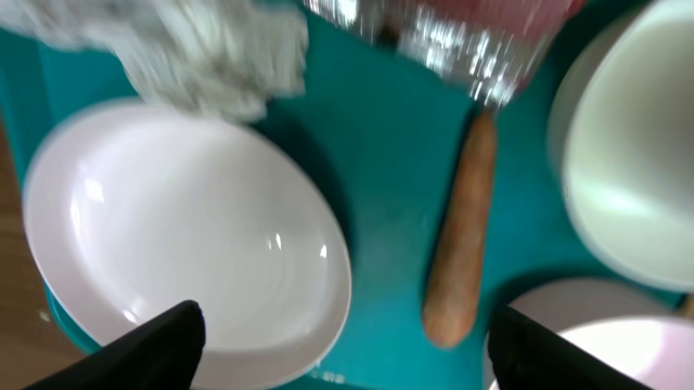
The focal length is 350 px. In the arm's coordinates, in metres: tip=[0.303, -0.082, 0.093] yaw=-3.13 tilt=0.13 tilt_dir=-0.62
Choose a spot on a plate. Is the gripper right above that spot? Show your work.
Plate: at (177, 215)
Where the gripper would land: (366, 189)
Error right in the picture: about -0.111 m
Error up in the picture: about -0.022 m
Picture right, in the arm's axes = (cos(yaw), sin(yaw)) = (cos(-3.13), sin(-3.13)) = (-1.000, -0.012)
Picture up, in the arm's axes = (-sin(yaw), cos(yaw)) = (0.012, -1.000)
Move = error right * picture right + error up * picture up = -0.111 * (-1.000, -0.012) + (-0.022) * (0.012, -1.000) = (0.111, 0.023) m
Goal = tip + move = (0.303, -0.082) + (0.111, 0.023) = (0.414, -0.059) m
Length of the move = sqrt(0.111^2 + 0.023^2) = 0.113 m
Lined up (within 0.02 m)? 0.113 >= 0.02, so no
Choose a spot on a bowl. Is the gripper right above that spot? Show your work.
Bowl: at (640, 239)
Where the gripper would land: (366, 189)
Error right in the picture: about 0.111 m
Error up in the picture: about 0.001 m
Picture right, in the arm's axes = (cos(yaw), sin(yaw)) = (cos(-3.13), sin(-3.13)) = (-1.000, -0.012)
Picture up, in the arm's axes = (-sin(yaw), cos(yaw)) = (0.012, -1.000)
Move = error right * picture right + error up * picture up = 0.111 * (-1.000, -0.012) + 0.001 * (0.012, -1.000) = (-0.111, -0.002) m
Goal = tip + move = (0.303, -0.082) + (-0.111, -0.002) = (0.192, -0.084) m
Length of the move = sqrt((-0.111)^2 + (-0.002)^2) = 0.111 m
Lined up (within 0.02 m)? 0.111 >= 0.02, so no
